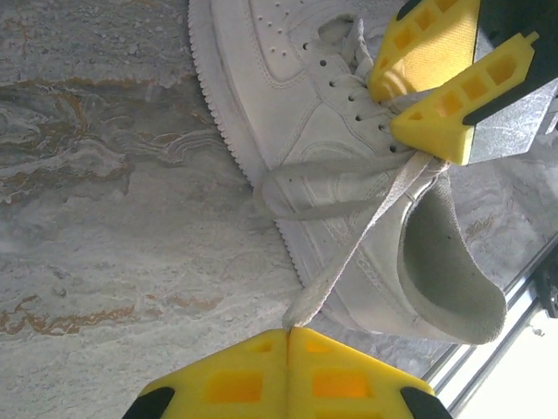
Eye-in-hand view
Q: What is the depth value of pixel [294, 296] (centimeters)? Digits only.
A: 26.5
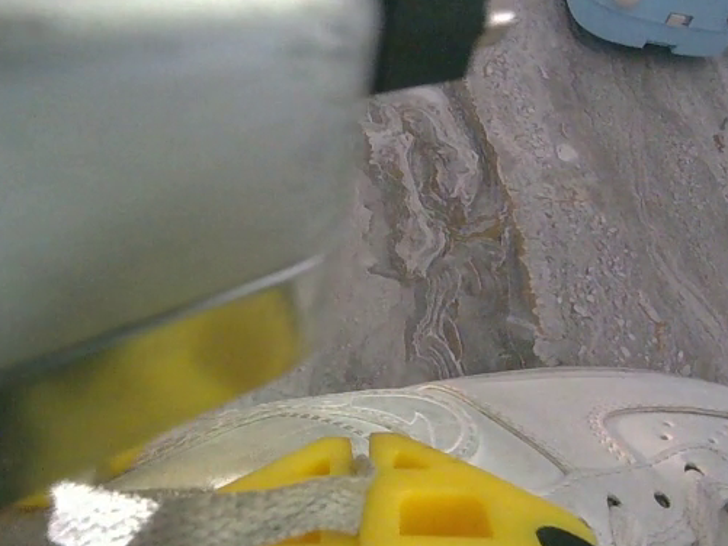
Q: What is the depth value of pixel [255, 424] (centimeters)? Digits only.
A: 11.9
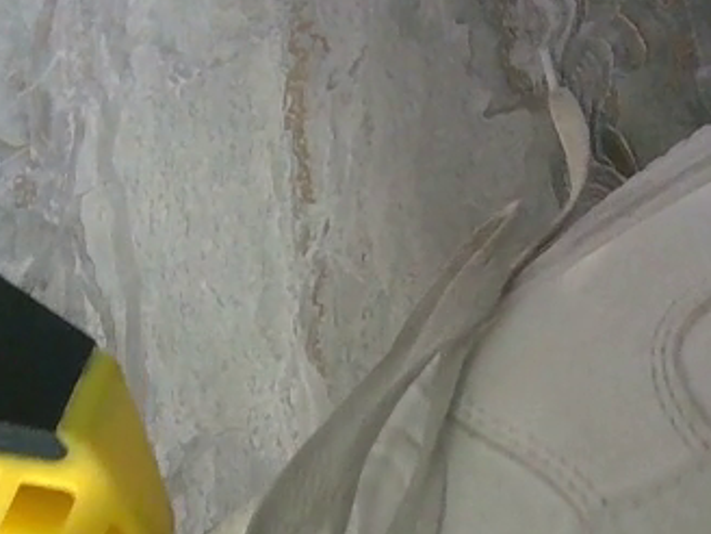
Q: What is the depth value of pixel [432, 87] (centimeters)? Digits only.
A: 24.5
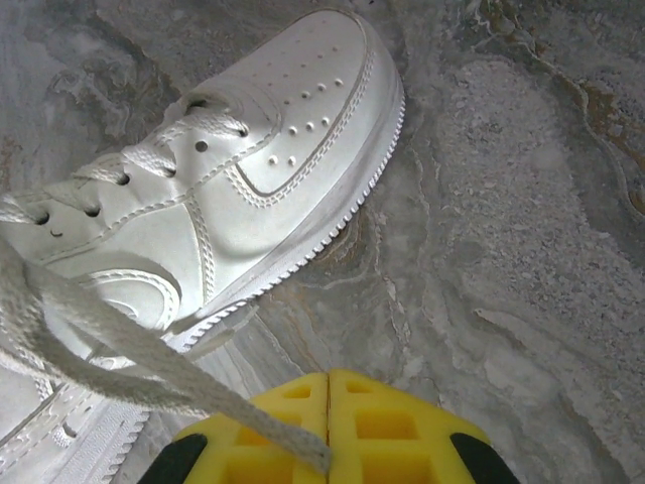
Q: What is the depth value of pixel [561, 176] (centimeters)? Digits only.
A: 16.4
